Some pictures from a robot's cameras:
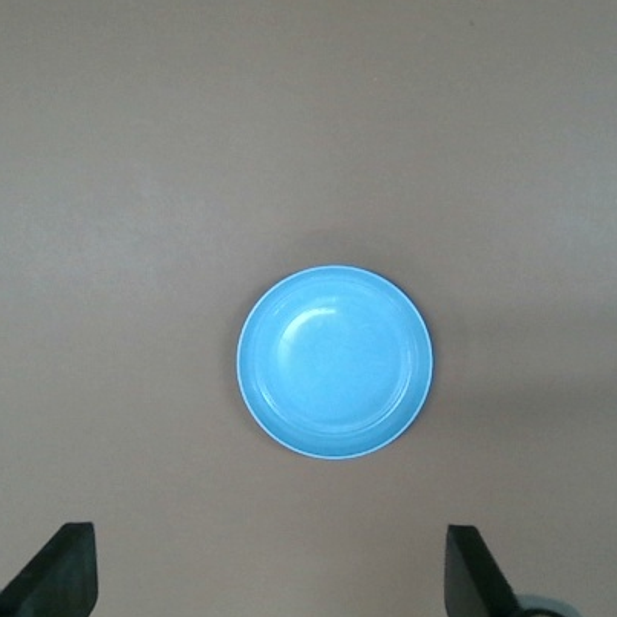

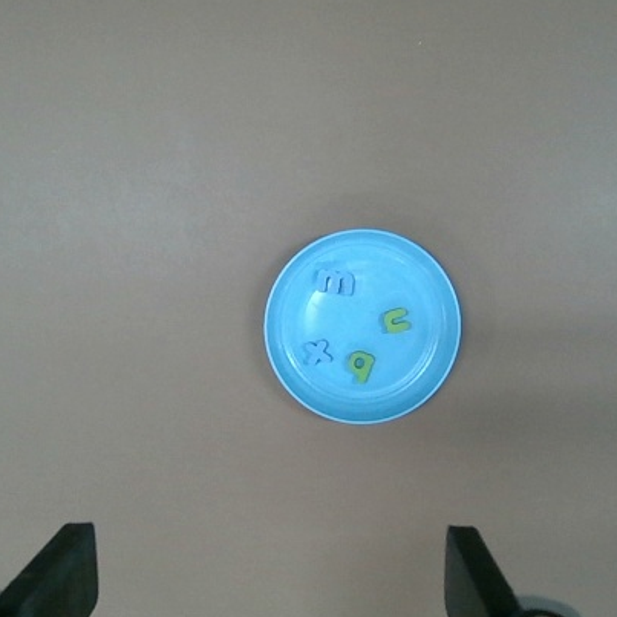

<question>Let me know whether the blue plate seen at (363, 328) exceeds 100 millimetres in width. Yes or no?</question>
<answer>yes</answer>
